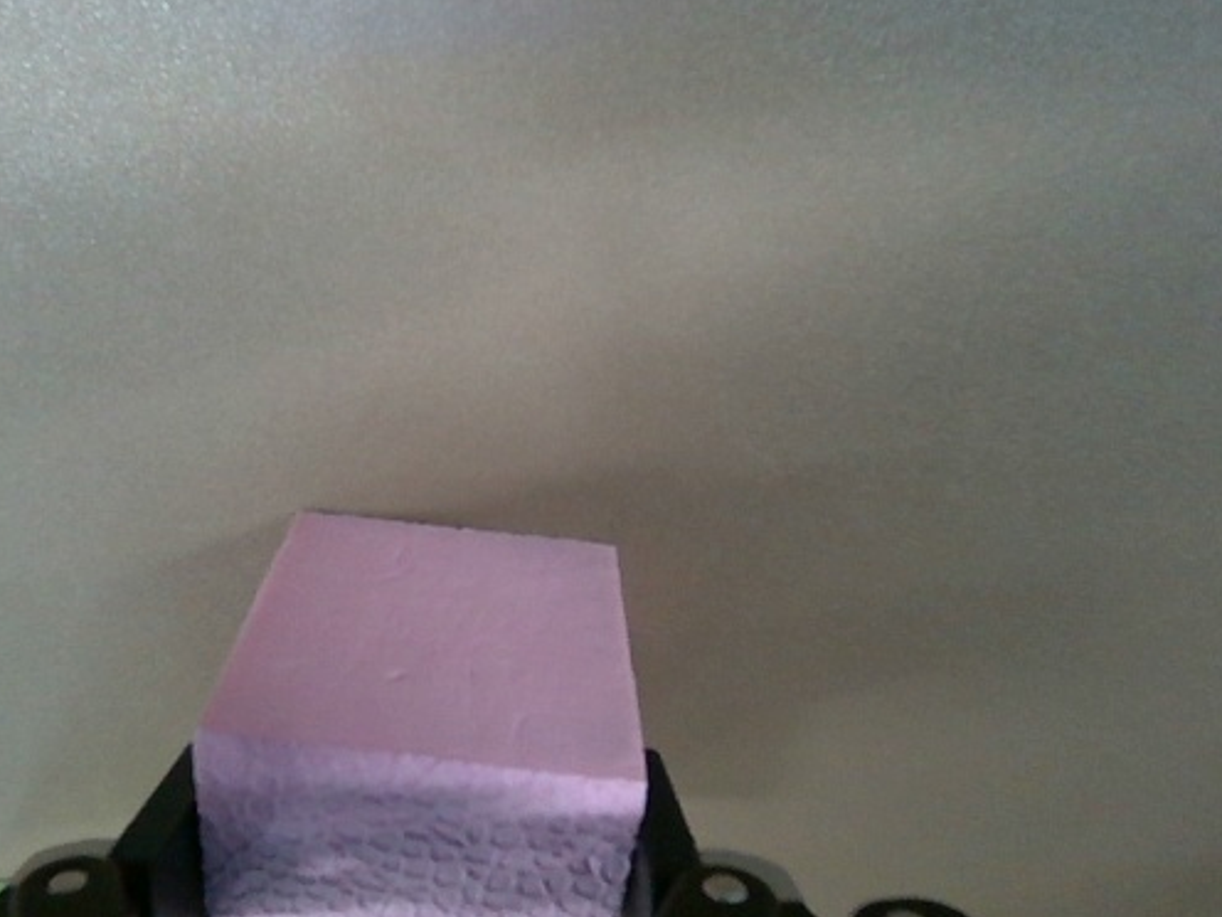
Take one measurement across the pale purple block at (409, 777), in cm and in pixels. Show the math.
Real size ≈ 6.0 cm
Edges: (198, 777), (644, 777)
Size in pixels = 644 − 198 = 446 px
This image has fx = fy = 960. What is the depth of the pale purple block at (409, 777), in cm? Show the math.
Distance from the camera = focal length × real size ÷ size in pixels = 960 × 6.0 ÷ 446 = 12.9 cm
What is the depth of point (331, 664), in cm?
14.0
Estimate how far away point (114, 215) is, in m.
0.158
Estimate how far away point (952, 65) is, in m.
0.139
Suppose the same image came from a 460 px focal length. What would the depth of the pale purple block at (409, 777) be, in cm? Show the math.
Distance from the camera = focal length × real size ÷ size in pixels = 460 × 6.0 ÷ 446 = 6.2 cm
